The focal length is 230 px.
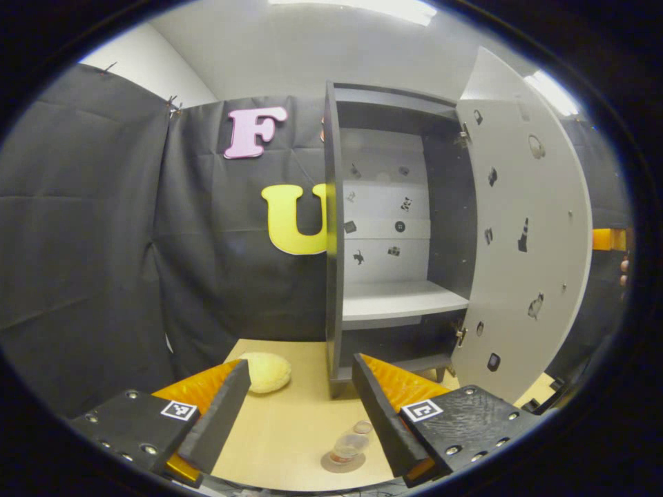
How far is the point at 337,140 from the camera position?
390 mm

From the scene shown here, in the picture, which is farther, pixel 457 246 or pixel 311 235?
pixel 311 235

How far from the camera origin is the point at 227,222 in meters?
0.760

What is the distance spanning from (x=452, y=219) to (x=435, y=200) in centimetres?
12.4

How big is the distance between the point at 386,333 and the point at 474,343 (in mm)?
322

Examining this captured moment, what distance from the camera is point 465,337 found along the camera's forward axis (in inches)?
17.49

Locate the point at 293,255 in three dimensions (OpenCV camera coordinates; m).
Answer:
(-0.136, 0.030, 0.792)

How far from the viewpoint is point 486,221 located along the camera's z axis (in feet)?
1.342

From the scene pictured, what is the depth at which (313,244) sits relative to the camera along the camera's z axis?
79.1 cm

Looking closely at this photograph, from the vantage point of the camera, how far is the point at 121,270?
0.476 meters

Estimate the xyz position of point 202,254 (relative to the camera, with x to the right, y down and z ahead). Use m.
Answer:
(-0.492, 0.024, 0.740)

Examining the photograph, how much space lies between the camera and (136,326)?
49.5 centimetres

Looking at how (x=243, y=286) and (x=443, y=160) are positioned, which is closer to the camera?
(x=443, y=160)

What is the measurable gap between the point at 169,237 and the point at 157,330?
1.414ft

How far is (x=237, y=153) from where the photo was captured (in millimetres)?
779

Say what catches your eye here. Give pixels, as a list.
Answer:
- grey cabinet (334,228)
- round coaster (337,464)

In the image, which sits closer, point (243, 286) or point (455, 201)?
point (455, 201)

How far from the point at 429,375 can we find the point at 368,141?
0.920 metres
